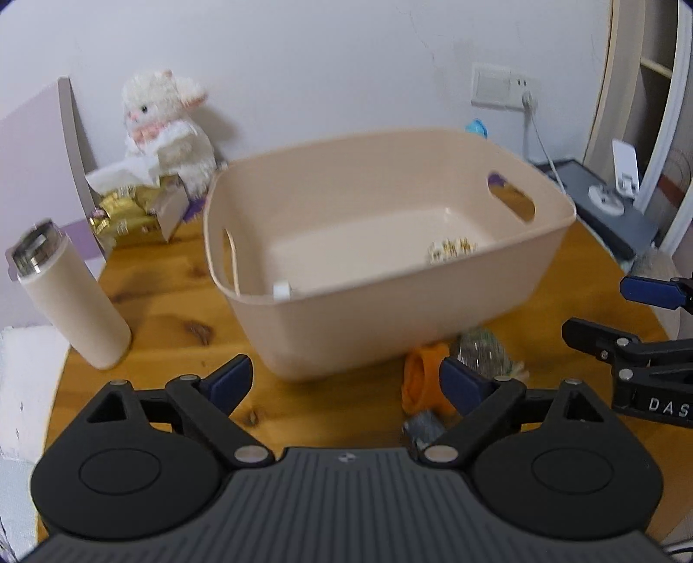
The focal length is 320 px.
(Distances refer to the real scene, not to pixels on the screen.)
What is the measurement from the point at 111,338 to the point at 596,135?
3.434 ft

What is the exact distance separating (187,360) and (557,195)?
378 millimetres

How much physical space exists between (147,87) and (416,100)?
0.48m

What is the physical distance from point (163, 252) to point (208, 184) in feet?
0.53

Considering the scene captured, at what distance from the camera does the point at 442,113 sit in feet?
1.85

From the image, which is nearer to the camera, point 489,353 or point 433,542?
point 433,542

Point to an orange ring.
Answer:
(422, 381)

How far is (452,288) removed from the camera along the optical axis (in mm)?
205

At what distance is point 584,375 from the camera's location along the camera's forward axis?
240 millimetres

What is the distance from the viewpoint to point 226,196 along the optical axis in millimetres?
288

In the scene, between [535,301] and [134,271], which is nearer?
[535,301]

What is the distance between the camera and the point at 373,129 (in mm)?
574

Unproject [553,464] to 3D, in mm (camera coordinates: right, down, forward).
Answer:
(42, 37, 49)

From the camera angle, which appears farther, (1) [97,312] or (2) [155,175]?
(2) [155,175]

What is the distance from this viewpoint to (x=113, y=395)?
0.08 metres

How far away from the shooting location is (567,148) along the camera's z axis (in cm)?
64.2

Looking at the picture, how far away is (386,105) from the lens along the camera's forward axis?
543mm

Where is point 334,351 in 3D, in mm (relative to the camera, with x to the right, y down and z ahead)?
(-10, 48, 221)
